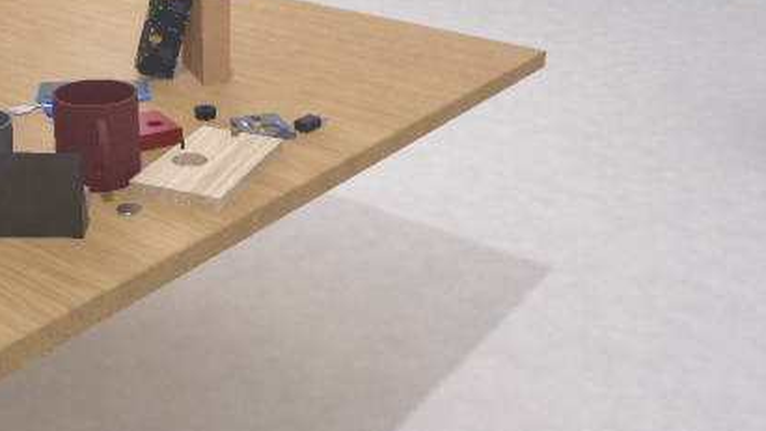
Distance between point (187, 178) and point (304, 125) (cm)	21.8
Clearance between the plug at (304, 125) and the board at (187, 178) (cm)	6.6
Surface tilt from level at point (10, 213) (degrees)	90
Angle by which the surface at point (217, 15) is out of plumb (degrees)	0
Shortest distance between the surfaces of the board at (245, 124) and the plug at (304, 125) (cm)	0.7
